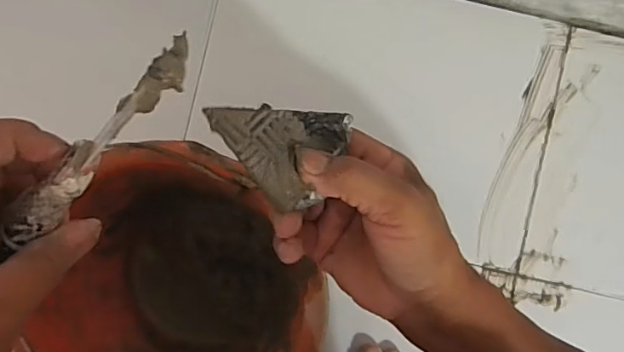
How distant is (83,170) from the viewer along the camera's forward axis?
23.9 centimetres

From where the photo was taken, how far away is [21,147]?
0.763 feet

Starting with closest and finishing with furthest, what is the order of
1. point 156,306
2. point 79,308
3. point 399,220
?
point 399,220, point 79,308, point 156,306

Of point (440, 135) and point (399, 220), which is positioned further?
point (440, 135)

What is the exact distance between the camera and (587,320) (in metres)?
0.572

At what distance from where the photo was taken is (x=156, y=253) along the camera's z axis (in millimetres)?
552

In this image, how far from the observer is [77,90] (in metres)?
0.592

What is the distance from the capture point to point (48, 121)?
1.936 feet

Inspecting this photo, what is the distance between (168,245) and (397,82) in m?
0.322

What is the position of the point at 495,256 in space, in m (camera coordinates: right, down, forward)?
(0.209, 0.092, 0.574)

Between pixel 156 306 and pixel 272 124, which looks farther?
pixel 156 306

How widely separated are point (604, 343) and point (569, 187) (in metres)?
0.185

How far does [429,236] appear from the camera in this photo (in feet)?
0.896

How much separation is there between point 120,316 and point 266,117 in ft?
1.151

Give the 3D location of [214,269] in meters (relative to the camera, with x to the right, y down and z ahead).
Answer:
(-0.105, 0.101, 0.557)

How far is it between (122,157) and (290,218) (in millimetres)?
197

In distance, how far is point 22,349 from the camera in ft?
1.344

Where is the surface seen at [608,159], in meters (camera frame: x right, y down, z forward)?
(0.345, -0.019, 0.584)

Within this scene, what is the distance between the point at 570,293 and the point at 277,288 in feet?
1.096

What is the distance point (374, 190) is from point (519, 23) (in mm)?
430

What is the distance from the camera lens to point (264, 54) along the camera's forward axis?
1.979 feet

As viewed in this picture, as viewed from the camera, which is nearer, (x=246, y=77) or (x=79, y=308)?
(x=79, y=308)

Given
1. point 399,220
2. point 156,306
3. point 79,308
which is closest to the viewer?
point 399,220
